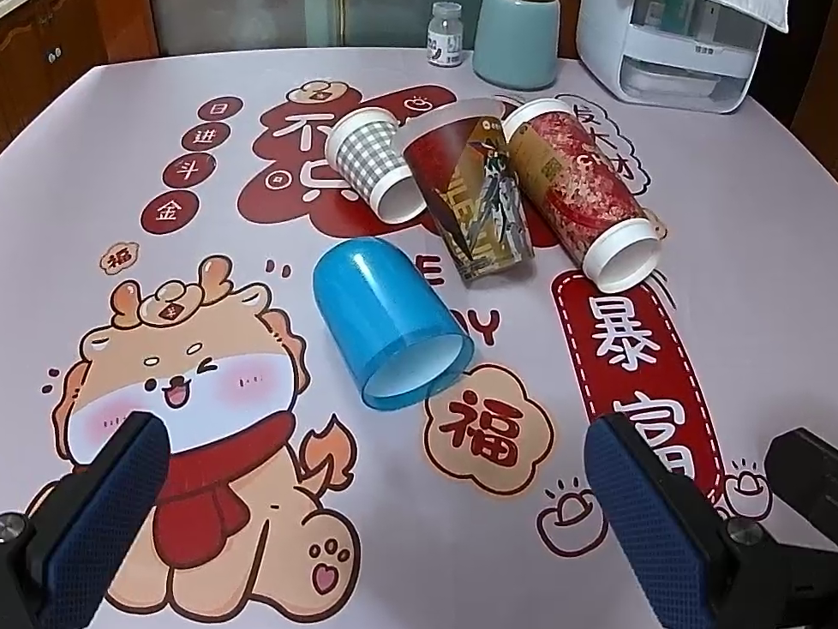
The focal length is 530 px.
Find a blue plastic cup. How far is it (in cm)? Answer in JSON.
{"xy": [386, 324], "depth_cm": 29.6}
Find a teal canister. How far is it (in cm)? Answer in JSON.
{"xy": [517, 32], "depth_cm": 59.1}
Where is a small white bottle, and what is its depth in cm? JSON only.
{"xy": [446, 35], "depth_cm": 66.1}
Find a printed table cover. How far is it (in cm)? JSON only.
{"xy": [805, 292], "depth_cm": 38.9}
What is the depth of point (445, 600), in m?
0.23
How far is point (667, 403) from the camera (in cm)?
31.6
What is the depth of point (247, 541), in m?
0.26
